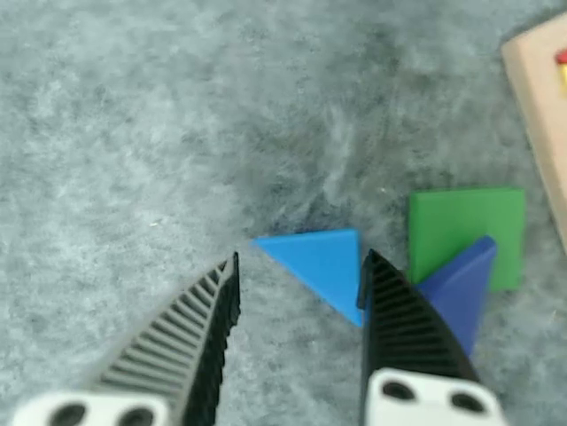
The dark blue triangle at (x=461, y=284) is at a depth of 12.3 cm.
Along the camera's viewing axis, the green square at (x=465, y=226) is 12.8 cm out.
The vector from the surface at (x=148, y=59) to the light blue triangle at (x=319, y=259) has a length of 8.1 cm.
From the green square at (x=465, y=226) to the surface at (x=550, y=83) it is 4.9 cm.
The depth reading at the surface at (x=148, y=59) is 12.4 cm.
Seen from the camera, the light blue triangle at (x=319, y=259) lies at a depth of 12.7 cm.
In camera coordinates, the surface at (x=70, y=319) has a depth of 13.8 cm.
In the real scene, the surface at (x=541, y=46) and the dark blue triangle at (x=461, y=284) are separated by 7.4 cm, point to point.
